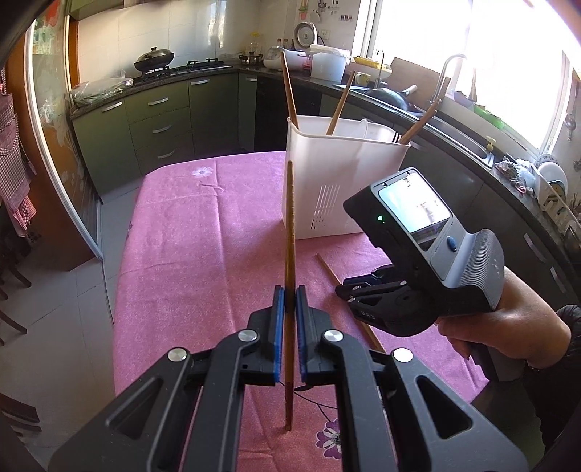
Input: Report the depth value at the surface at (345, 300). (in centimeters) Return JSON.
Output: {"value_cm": 23.9}
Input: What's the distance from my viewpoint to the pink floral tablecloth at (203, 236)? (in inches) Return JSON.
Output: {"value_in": 11.9}
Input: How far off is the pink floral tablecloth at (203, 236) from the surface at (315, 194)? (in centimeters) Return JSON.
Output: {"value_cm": 16.6}
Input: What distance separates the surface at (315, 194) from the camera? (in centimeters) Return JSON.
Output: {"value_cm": 25.3}
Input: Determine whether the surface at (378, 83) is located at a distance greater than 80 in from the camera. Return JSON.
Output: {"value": false}
